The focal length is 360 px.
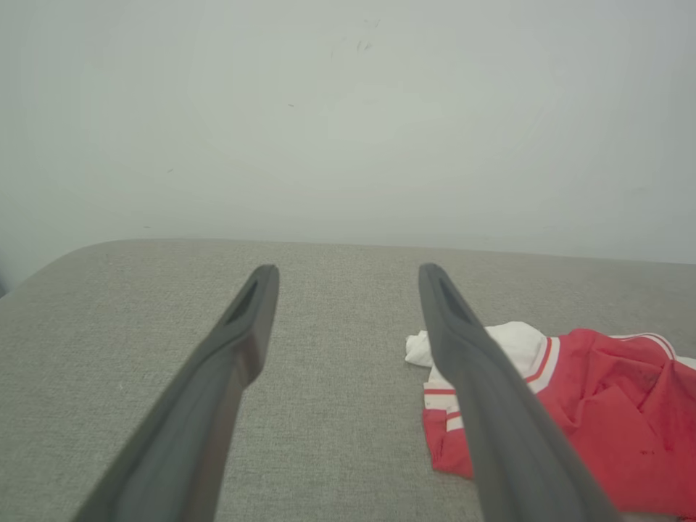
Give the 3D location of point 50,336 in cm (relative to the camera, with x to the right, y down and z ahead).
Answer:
(-26.4, 6.7, 31.6)

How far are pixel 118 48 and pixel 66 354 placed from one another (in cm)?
46.1

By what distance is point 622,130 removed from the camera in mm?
578

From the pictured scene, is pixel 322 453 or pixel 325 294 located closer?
pixel 322 453

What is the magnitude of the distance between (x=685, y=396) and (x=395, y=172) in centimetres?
47.8

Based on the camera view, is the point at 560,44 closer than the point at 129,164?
Yes

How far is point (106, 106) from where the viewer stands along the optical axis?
554mm

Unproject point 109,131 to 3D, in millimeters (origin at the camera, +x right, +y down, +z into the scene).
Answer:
(-389, -212, 575)

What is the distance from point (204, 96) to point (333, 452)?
0.541 meters

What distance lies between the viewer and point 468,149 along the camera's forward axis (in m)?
0.591

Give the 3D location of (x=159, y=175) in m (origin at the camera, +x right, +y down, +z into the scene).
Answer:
(-0.325, -0.147, 0.612)

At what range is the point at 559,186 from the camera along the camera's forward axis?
24.65 inches

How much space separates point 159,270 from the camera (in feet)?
1.367

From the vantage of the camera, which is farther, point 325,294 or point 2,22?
point 2,22

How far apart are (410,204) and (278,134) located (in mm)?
259

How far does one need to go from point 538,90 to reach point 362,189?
327mm

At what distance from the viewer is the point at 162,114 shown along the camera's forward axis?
562 mm

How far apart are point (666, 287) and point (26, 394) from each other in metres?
0.683

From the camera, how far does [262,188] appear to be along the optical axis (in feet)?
2.046

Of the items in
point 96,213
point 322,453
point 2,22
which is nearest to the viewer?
point 322,453

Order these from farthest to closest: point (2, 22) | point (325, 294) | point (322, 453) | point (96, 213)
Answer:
point (96, 213), point (2, 22), point (325, 294), point (322, 453)

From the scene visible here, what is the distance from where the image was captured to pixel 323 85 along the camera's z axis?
0.541 meters

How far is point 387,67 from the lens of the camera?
529 millimetres
